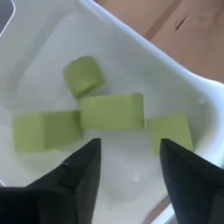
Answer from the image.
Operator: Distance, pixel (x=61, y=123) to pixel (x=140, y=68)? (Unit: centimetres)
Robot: About 8.7 cm.
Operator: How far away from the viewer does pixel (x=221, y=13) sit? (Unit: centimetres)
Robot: Around 16.8 cm.
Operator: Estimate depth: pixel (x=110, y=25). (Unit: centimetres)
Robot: Looks like 19.7 cm.
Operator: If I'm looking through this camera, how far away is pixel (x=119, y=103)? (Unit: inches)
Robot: Roughly 6.1 in from the viewpoint.
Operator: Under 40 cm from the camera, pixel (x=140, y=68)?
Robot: yes
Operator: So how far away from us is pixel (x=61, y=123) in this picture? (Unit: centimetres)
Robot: About 17.5 cm.
